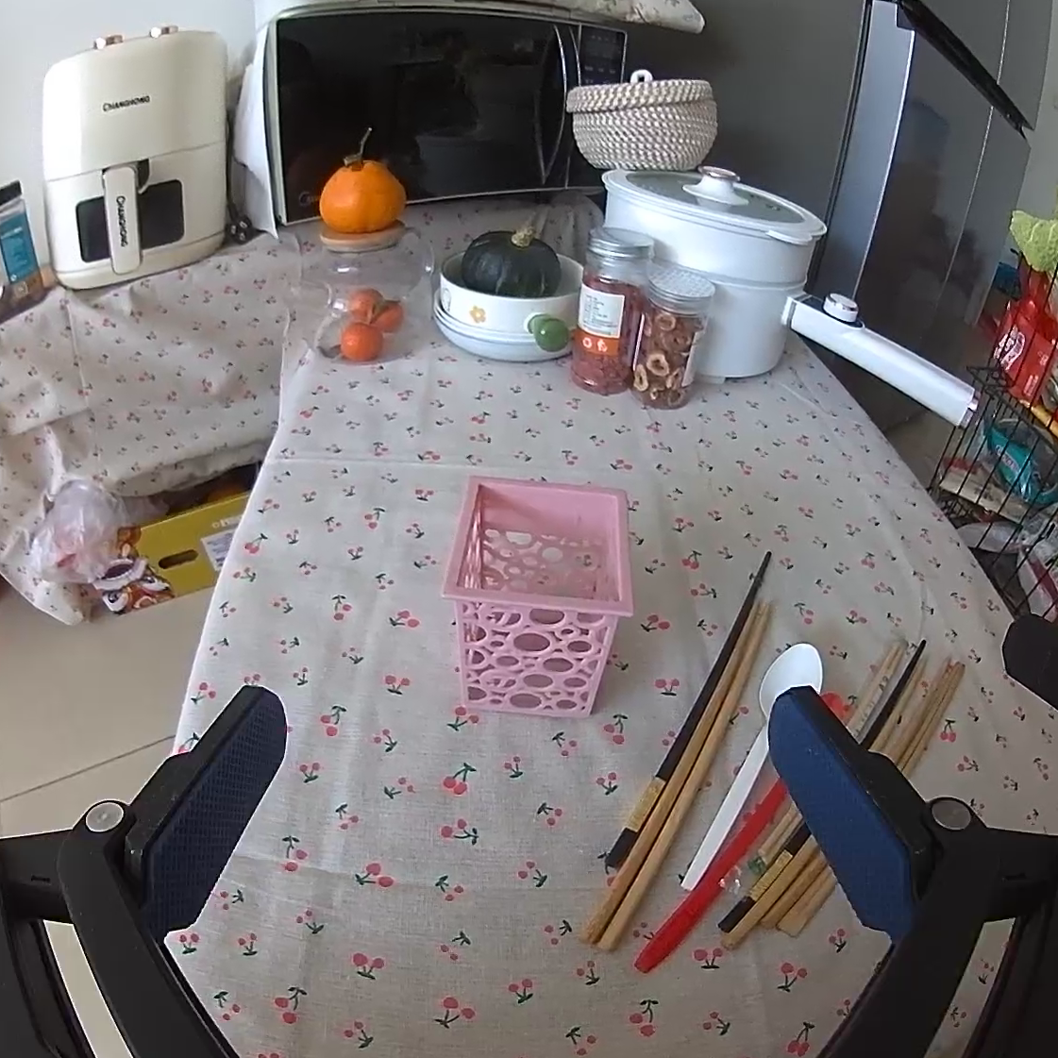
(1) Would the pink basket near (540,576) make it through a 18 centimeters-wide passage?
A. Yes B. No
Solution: A.
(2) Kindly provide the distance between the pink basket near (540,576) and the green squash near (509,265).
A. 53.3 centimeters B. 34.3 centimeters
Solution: B.
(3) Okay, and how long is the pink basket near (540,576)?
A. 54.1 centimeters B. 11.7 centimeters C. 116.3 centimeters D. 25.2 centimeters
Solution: B.
